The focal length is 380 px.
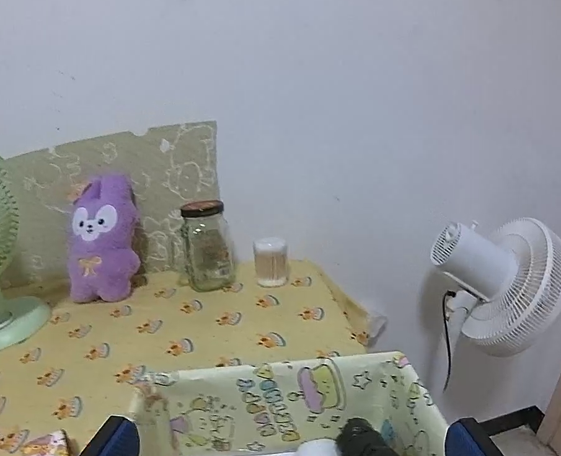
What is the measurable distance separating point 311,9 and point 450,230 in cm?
49.4

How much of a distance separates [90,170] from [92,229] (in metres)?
0.135

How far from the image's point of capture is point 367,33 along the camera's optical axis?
67.2cm

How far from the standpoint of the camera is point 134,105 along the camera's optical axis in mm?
648

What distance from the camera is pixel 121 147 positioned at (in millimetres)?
662

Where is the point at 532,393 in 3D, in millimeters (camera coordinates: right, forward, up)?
(882, 1018, -523)

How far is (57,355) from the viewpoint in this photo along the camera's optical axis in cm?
44.5

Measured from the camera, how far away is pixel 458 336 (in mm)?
691

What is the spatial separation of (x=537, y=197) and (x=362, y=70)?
0.545m

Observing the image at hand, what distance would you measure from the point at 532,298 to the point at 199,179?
633mm

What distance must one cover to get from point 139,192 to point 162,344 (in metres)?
0.331

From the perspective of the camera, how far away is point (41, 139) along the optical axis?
62.5 cm

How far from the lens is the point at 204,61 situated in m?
0.648

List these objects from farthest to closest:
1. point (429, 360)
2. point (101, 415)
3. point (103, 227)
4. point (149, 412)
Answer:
1. point (429, 360)
2. point (103, 227)
3. point (101, 415)
4. point (149, 412)

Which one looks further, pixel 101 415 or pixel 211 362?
pixel 211 362

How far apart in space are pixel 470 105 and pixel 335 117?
31.2 centimetres

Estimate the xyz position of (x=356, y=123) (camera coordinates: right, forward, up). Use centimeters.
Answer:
(14.3, 71.7, 20.7)

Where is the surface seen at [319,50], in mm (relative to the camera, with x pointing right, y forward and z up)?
(70, 671, 342)

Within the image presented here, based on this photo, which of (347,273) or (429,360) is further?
(429,360)

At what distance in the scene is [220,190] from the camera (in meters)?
0.713

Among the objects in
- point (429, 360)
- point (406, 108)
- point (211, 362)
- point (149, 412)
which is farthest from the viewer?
point (429, 360)

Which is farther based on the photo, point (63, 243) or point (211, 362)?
point (63, 243)

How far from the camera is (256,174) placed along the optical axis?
715 millimetres
